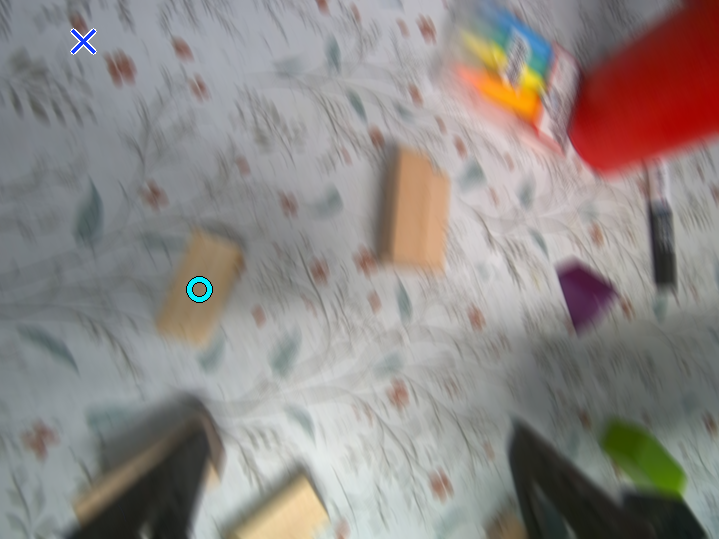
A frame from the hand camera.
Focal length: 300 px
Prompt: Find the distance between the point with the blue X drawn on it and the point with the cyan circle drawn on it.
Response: About 6.4 inches.

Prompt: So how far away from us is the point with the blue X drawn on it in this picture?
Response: About 7.4 inches.

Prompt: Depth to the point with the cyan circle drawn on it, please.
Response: About 7.2 inches.

